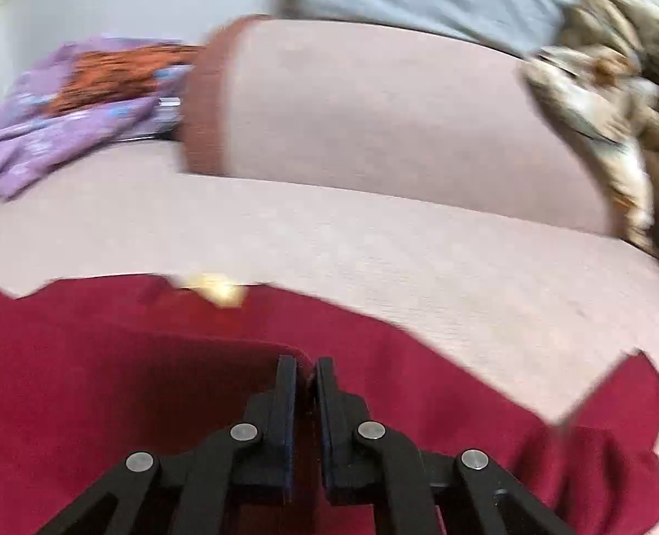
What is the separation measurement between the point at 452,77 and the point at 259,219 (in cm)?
30.0

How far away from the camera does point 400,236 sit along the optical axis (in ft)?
1.098

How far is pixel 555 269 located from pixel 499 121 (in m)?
0.192

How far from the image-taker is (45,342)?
0.142 m

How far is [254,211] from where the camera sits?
35.0cm

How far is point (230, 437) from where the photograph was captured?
6.8 centimetres

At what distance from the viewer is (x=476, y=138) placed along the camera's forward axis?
374mm

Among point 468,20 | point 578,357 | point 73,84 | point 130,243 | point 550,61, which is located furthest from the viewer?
point 73,84

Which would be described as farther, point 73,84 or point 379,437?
point 73,84

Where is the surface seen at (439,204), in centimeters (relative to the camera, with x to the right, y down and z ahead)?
(14.5, -8.3, 42.3)

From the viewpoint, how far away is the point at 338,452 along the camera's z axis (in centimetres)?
6.9

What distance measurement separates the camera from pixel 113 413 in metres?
0.127

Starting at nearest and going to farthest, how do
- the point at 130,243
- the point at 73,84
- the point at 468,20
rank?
the point at 130,243
the point at 468,20
the point at 73,84

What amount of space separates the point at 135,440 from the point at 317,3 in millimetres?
562

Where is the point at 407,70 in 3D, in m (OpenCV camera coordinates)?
(0.102, -0.245, 0.363)

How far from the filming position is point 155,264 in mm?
276

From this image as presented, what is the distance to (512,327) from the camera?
0.256 meters

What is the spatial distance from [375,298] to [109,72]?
621 millimetres

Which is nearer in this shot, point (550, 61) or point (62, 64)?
point (550, 61)

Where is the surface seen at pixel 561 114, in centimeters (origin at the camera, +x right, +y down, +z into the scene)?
(30.4, -19.8, 33.0)

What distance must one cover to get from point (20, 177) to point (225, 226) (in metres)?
0.362

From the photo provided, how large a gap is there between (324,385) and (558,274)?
0.340 meters

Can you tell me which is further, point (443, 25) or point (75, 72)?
point (75, 72)
